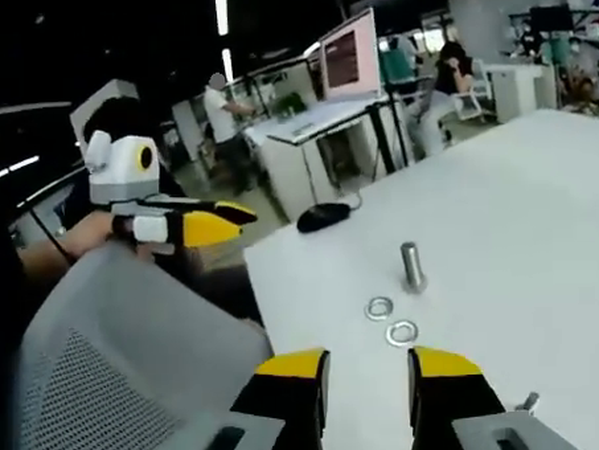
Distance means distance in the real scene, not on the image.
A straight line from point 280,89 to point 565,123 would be 391.8 cm long.
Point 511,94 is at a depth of 230.1 cm.
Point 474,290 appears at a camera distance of 27.8 cm.
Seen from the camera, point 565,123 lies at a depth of 55.3 cm.
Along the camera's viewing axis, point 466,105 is 190.9 cm out.
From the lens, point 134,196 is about 26.1 cm away.
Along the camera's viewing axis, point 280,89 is 388.3 cm out.
